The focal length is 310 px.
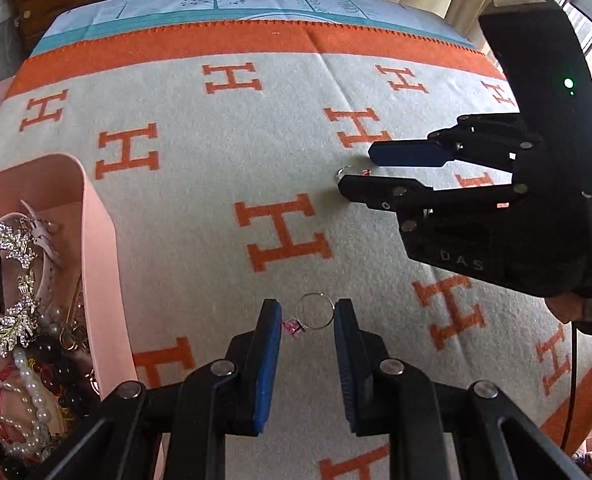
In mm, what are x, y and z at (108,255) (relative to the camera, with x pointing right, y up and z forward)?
(-95, -9, 137)

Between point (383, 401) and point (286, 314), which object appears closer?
point (383, 401)

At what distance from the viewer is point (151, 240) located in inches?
6.34

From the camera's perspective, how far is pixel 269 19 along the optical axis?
0.974ft

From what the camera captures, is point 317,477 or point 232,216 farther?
point 232,216

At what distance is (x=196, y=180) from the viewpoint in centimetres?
18.3

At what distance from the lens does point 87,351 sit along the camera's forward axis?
0.125 m

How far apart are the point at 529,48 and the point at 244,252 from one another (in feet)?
0.521

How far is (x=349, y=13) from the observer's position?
0.346 m

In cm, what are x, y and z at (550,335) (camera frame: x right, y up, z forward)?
(19.8, -8.0, 17.7)

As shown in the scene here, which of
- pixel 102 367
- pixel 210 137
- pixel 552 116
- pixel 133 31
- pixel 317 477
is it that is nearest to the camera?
pixel 552 116

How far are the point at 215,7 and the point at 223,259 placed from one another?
32.5cm

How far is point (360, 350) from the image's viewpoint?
0.090m

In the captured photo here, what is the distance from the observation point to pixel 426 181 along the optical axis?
21.7 centimetres

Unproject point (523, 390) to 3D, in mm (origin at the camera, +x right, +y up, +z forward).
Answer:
(155, -108, 155)

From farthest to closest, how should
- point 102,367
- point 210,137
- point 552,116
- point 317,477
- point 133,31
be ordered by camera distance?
point 133,31 > point 210,137 > point 317,477 > point 102,367 > point 552,116

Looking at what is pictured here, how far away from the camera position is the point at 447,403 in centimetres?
6.8

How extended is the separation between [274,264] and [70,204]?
0.133 metres

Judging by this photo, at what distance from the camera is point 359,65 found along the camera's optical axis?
27.4cm

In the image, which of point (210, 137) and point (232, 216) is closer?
point (232, 216)

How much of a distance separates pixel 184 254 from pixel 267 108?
0.129 m

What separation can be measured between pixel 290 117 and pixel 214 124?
5.6 cm
